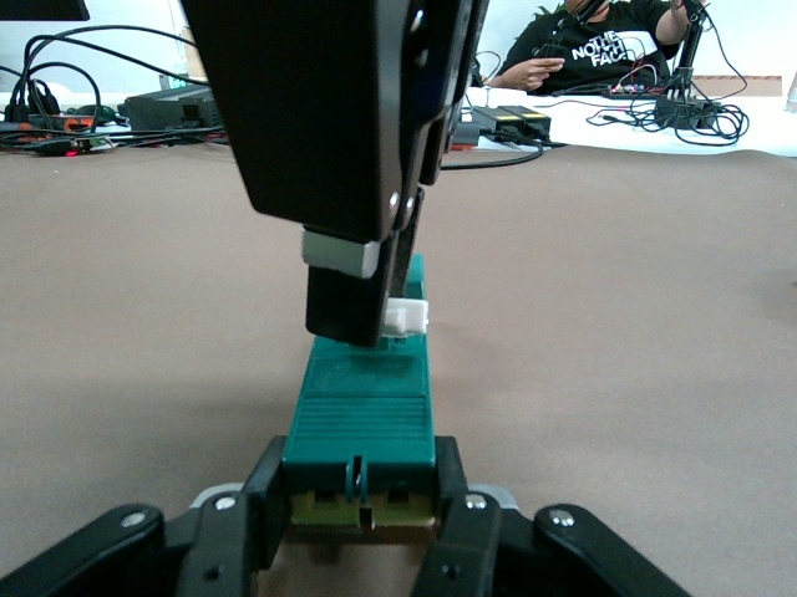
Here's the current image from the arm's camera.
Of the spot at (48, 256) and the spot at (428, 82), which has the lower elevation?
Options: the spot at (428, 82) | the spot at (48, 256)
the spot at (48, 256)

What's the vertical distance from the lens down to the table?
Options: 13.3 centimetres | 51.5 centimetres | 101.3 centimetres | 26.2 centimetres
13.3 centimetres

